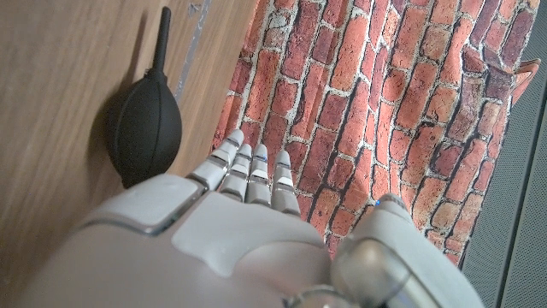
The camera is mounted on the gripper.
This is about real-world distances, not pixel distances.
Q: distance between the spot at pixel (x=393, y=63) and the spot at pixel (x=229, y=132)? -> 53.6 centimetres
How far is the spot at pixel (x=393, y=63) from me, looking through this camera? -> 58.5 centimetres
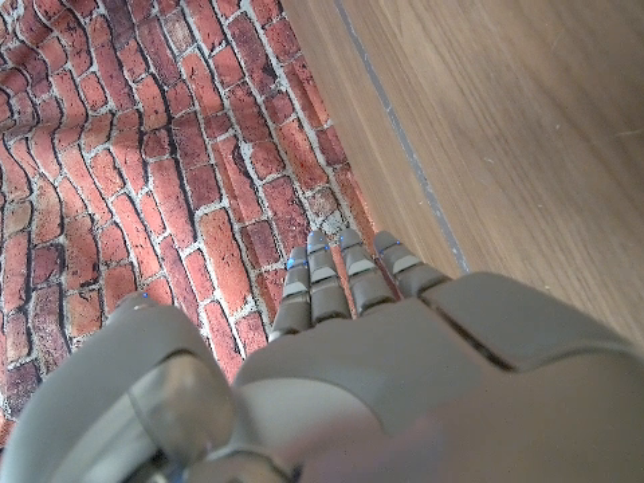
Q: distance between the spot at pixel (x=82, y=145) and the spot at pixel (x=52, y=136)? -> 10.7 centimetres
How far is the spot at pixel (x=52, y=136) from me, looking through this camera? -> 63.9 centimetres
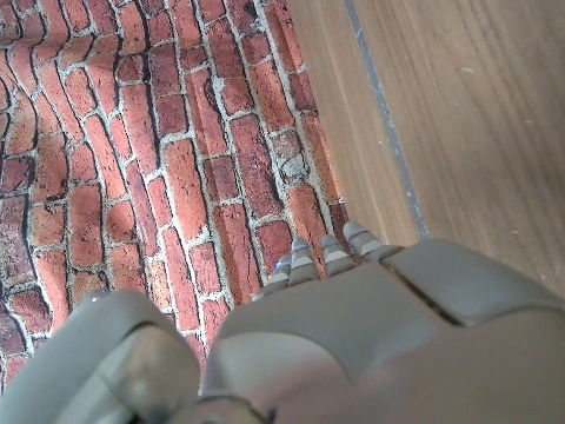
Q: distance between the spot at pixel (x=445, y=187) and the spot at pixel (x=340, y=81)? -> 21.8 centimetres
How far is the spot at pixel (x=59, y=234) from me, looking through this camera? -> 49.4 centimetres
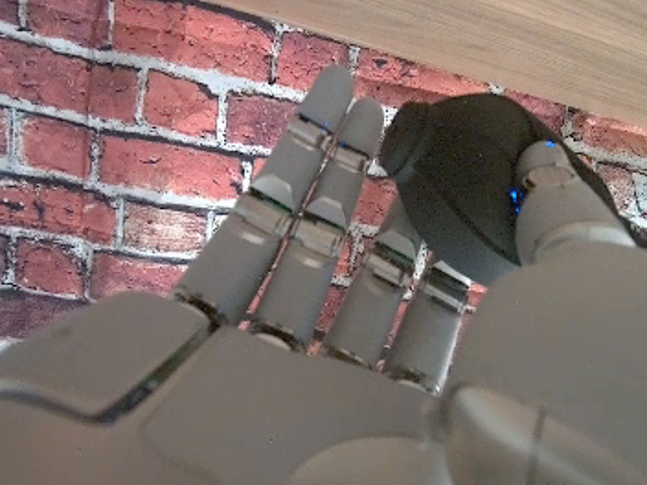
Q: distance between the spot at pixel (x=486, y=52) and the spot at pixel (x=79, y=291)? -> 55.2 centimetres
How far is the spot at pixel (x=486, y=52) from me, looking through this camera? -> 39.9 centimetres
